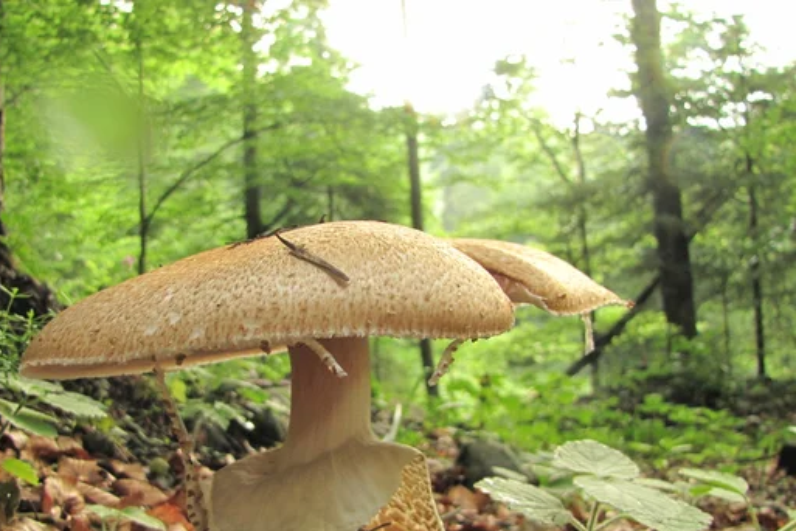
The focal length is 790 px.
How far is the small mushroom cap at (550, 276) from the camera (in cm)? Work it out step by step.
Edge pixels: (450, 244), (630, 303)
Physical size ≈ 5.1 cm
Size in the image = sqrt((630 - 450)^2 + (303 - 244)^2) = 189 px
Distance from the camera = focal length * physical size / size in the image = 790 * 5.1 / 189 = 21.3 cm
